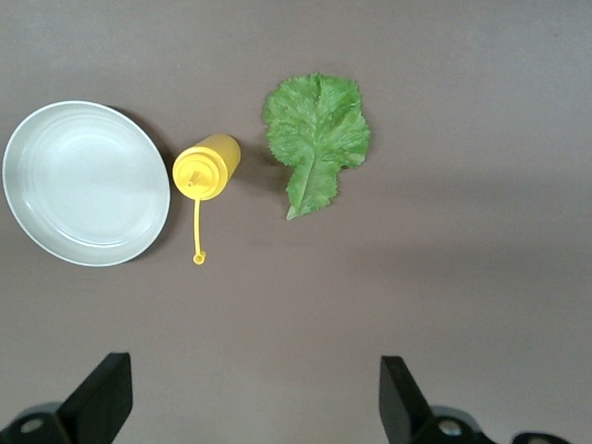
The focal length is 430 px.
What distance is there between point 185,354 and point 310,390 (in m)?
0.181

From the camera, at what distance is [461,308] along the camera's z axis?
55.4 centimetres

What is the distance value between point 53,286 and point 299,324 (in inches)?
13.01

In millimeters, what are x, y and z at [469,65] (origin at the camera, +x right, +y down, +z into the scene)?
(191, -173, 465)

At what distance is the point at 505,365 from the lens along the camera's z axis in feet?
1.899

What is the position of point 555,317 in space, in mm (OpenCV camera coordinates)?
(335, 123, 556)

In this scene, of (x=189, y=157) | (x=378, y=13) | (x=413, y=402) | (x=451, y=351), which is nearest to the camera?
(x=413, y=402)

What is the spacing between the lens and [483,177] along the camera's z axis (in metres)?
0.502

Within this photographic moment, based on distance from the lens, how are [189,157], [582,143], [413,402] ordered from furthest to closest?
[582,143]
[189,157]
[413,402]

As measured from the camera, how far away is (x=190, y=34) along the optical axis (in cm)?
46.0

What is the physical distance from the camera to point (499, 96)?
474 millimetres

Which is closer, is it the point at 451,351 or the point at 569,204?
the point at 569,204

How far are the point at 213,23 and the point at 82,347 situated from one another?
46.0cm

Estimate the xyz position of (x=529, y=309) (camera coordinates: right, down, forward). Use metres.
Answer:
(0.301, 0.112, 0.553)

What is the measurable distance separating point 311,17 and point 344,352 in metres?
0.419

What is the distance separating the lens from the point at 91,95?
0.481 meters

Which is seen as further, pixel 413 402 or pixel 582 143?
pixel 582 143

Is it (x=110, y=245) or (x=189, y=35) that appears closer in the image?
(x=189, y=35)

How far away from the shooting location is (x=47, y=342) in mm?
583

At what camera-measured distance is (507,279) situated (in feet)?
1.775

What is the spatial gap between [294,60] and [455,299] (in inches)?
14.00

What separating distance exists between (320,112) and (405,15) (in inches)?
5.37

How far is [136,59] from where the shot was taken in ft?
1.538
